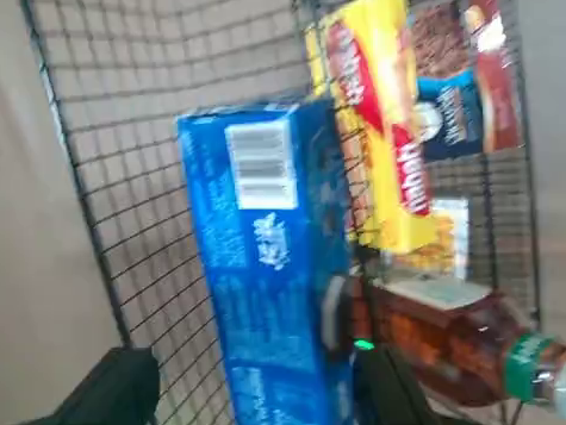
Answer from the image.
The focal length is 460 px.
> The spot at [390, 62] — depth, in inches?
Looks like 13.2 in.
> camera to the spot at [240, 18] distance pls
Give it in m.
It's 0.594 m away.
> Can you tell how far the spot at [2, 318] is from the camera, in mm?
I'd estimate 994 mm.
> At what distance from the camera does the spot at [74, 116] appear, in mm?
About 749 mm.
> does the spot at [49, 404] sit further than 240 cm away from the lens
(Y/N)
N
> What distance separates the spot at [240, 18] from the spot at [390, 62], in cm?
~32.3 cm
